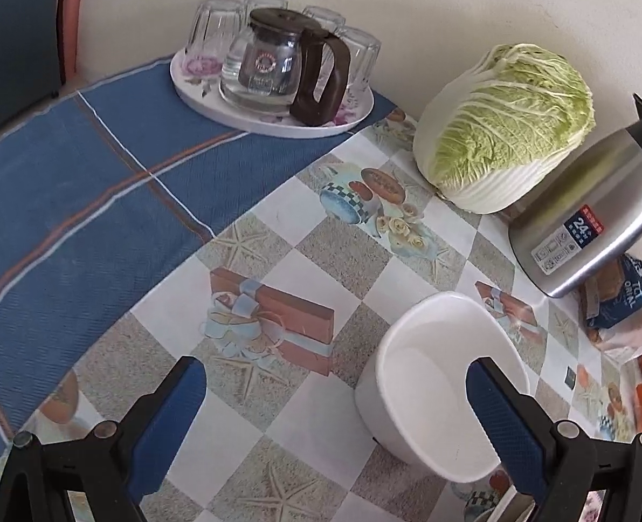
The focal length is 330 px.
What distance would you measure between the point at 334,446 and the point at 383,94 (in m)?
0.47

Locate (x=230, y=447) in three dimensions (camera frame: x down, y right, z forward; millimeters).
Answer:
(108, -54, 166)

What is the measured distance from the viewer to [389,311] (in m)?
0.25

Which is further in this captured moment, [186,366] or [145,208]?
[145,208]

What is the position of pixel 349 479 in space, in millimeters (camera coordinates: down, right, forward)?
(137, 16, 175)

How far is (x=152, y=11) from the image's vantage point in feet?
1.84

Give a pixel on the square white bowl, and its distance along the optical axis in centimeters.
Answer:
(435, 383), 23.0 centimeters

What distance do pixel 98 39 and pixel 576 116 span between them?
1244mm

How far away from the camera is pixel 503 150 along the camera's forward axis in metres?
0.26

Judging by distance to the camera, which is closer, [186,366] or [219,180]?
[186,366]

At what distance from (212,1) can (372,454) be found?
49.1cm

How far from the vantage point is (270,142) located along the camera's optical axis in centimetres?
31.8

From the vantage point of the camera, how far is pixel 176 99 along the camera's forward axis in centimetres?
31.7

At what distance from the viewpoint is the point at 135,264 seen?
0.678 feet

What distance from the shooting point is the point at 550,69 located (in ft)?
0.70

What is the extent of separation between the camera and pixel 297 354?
0.21 m

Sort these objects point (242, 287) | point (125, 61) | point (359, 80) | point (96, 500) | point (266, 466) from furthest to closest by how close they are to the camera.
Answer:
point (125, 61) > point (359, 80) > point (242, 287) > point (266, 466) > point (96, 500)

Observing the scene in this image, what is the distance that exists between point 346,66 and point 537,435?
32.7 cm
